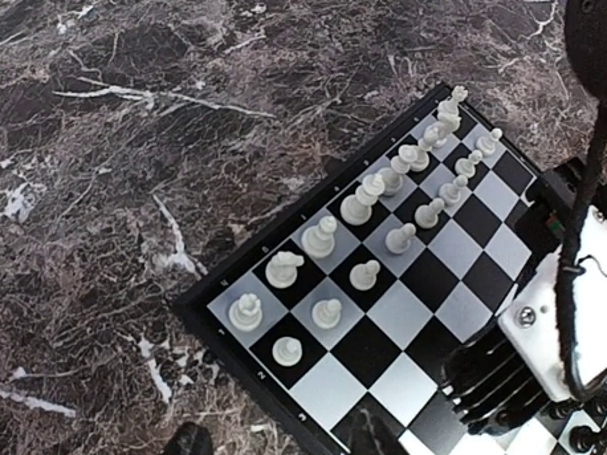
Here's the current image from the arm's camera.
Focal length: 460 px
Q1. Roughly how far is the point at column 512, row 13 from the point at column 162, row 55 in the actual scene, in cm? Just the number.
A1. 40.9

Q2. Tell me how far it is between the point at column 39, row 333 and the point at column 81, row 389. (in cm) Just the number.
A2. 4.2

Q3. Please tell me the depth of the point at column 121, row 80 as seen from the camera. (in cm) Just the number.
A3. 31.5

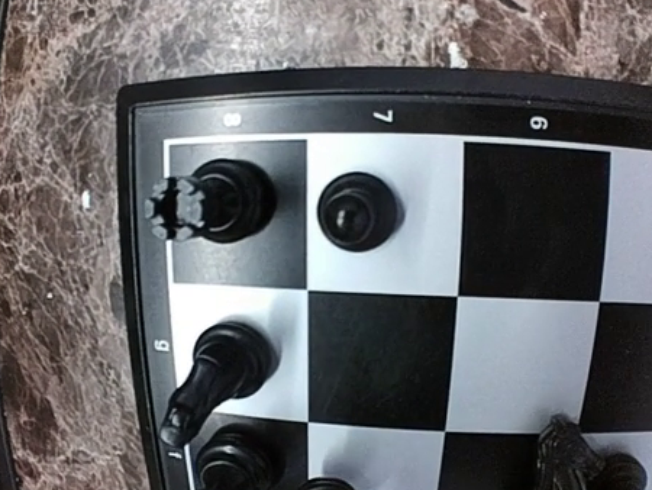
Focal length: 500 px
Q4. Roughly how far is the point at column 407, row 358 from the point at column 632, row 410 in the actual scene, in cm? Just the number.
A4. 5.6

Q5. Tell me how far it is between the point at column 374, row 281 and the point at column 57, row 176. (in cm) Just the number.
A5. 9.7

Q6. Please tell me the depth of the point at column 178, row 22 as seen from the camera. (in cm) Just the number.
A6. 11.8

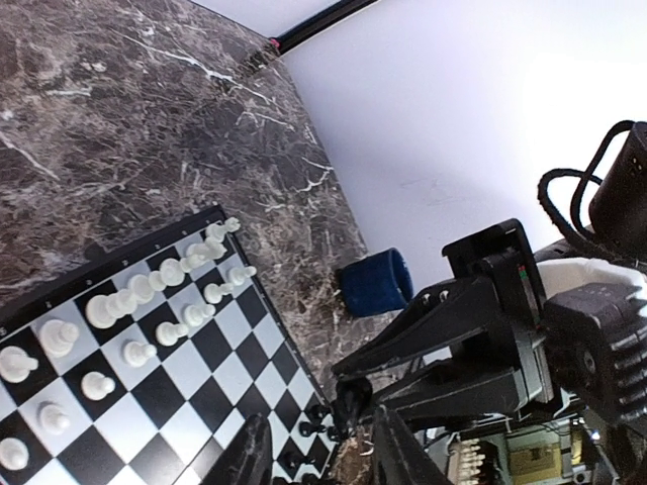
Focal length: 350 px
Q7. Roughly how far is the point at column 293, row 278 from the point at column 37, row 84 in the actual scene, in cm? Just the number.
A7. 32.9

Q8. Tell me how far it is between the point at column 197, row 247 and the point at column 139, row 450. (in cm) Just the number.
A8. 15.2

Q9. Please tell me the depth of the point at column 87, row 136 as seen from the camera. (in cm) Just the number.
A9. 21.9

